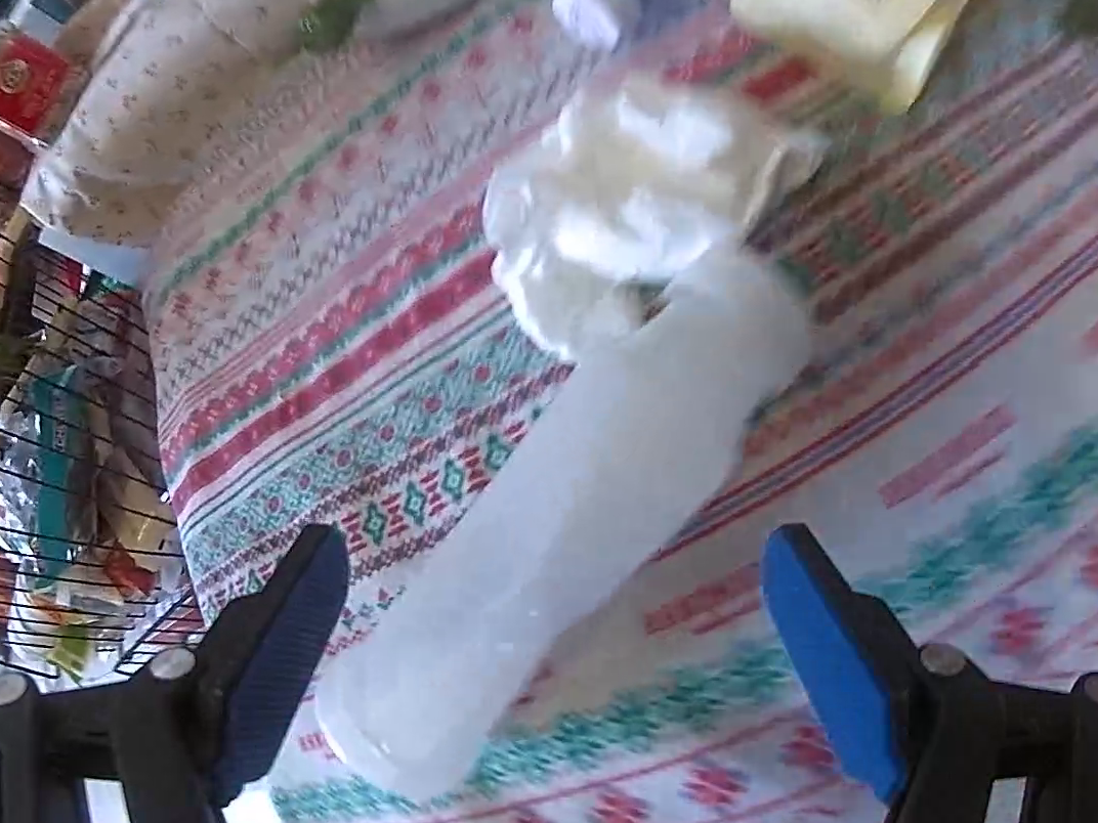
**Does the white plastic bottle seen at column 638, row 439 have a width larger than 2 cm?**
Yep.

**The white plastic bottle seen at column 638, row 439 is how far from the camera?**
Around 14.1 cm.

